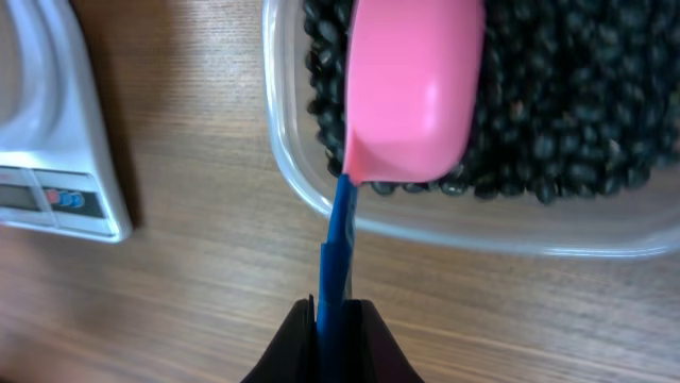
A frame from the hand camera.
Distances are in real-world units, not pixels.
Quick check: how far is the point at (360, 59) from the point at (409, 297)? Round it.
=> 7in
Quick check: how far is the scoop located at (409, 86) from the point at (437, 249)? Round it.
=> 5in
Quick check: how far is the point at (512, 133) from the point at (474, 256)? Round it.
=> 4in
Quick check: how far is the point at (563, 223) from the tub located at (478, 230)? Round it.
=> 1in
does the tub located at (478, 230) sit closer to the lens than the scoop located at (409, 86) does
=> No
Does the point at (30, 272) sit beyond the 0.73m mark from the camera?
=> No
